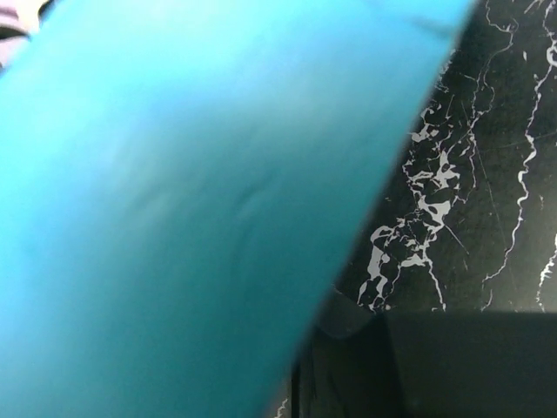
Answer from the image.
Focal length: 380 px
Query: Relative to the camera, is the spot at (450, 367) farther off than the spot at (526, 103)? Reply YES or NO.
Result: NO.
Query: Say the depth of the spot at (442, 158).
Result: 35.0 cm.
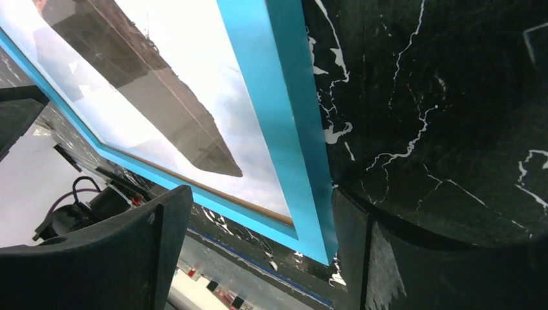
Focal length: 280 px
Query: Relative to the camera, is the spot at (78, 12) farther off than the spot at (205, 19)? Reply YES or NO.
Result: YES.
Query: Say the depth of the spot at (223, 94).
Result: 14.4 cm.
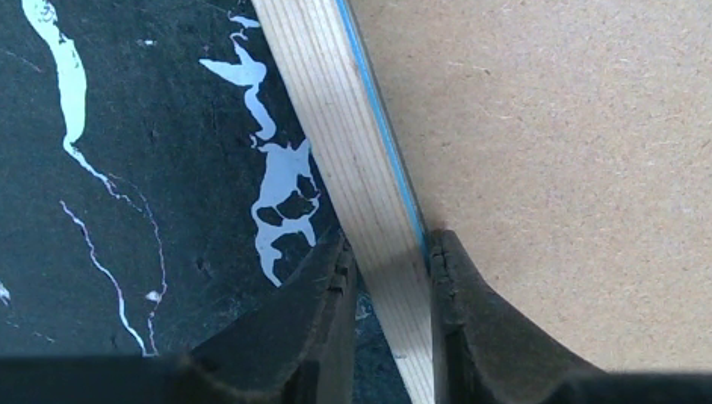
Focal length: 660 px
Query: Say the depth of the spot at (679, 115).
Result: 13.3 cm.
